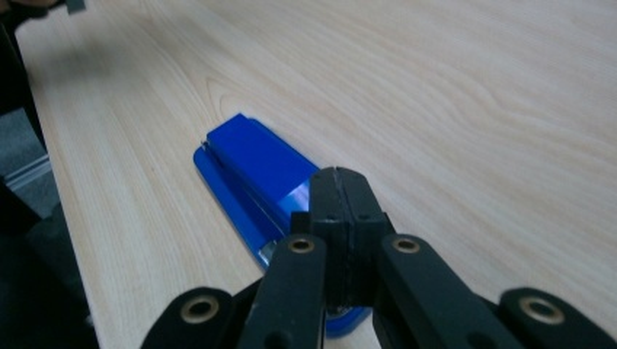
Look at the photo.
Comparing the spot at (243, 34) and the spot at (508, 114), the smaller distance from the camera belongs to the spot at (508, 114).
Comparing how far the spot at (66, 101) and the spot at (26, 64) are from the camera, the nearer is the spot at (66, 101).
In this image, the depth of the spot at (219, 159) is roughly 18.1 centimeters.
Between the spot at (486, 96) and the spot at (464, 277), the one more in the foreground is the spot at (464, 277).
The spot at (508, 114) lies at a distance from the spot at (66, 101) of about 33.5 centimeters.
